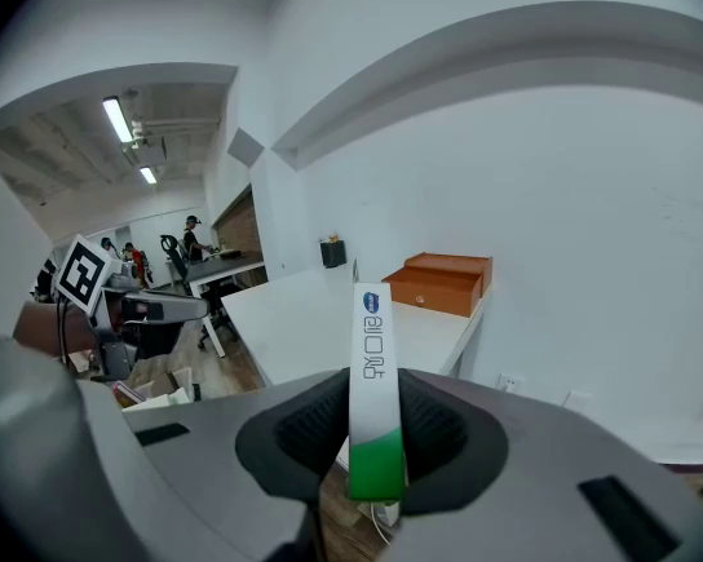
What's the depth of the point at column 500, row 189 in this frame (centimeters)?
approximately 46.0 centimeters
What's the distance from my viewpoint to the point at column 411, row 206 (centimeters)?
approximately 71.0 centimeters
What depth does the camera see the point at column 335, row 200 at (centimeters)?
approximately 103.2 centimeters
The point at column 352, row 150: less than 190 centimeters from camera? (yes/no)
yes
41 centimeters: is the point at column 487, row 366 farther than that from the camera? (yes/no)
yes
